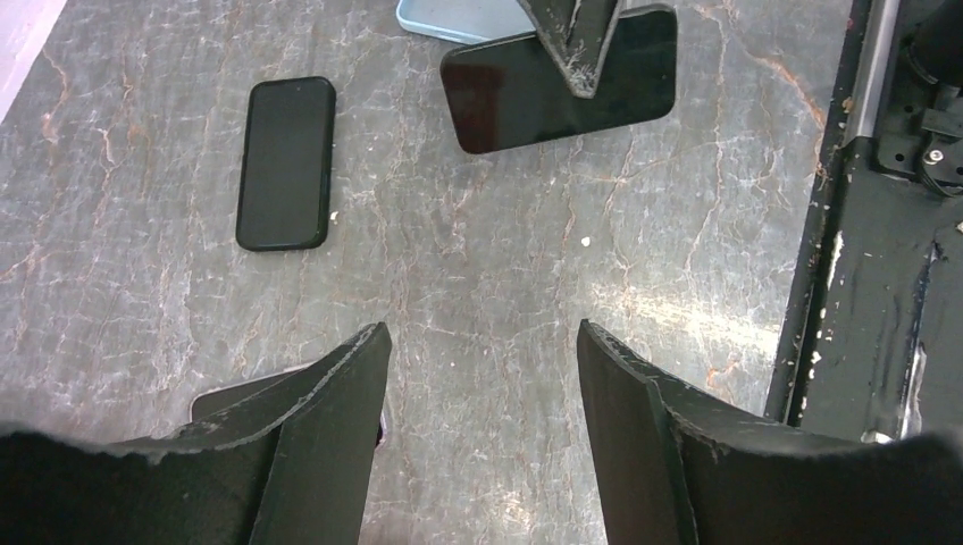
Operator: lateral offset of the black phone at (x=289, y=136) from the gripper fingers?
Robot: left by 16.6cm
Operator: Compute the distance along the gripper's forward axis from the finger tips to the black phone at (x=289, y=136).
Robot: 27.1cm
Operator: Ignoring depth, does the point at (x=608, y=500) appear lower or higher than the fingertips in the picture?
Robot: lower
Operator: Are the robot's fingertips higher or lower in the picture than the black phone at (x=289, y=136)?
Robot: lower
